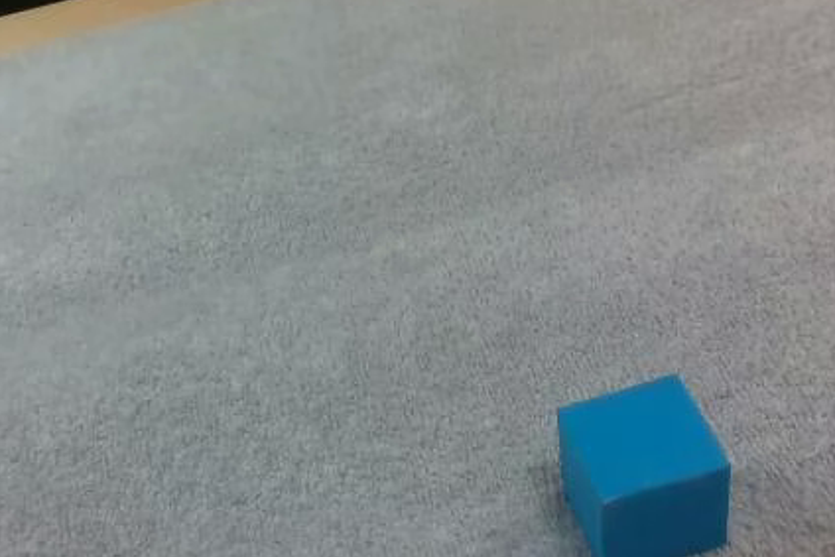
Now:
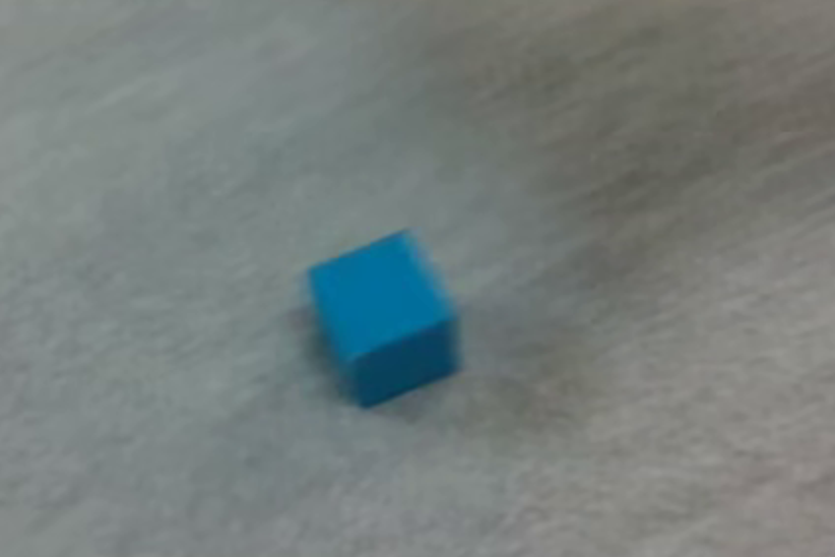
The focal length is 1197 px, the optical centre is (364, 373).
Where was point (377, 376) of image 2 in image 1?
[627, 539]
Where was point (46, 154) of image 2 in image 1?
[294, 303]
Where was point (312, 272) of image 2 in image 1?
[561, 414]
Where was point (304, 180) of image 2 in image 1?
[557, 338]
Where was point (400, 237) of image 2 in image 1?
[662, 384]
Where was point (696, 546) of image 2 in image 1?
out of view
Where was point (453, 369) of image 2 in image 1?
[719, 542]
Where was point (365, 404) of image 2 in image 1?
out of view
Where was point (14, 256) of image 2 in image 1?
[249, 394]
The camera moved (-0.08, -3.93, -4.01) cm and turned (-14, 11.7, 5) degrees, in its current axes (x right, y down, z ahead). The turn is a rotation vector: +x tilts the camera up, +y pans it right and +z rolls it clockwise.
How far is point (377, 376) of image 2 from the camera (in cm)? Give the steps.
Same point in image 1: (627, 539)
Lens distortion: small
Without the rotation = (627, 539) rotated by (14, -11.7, -5) degrees = (378, 231)
Disparity in y = 231 - 376 = -145 px
Pixels from centre = 231 - 373 = -142 px
Depth = (focal length * move down - pixels from centre * move ahead) / disparity = (1197 * (-3.93) - (-142) * (-4.01)) / (-145) = (-4704.21 - 569.42) / (-145) = -5273.63 / (-145) = 36.4 cm
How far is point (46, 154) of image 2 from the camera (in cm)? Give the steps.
Same point in image 1: (294, 303)
Lens distortion: small
Without the rotation = (294, 303) rotated by (14, -11.7, -5) degrees = (12, 9)
Disparity in y = 9 - 154 = -145 px
Pixels from centre = 9 - 373 = -364 px
Depth = (focal length * move down - pixels from centre * move ahead) / disparity = (1197 * (-3.93) - (-364) * (-4.01)) / (-145) = (-4704.21 - 1459.64) / (-145) = -6163.85 / (-145) = 42.5 cm
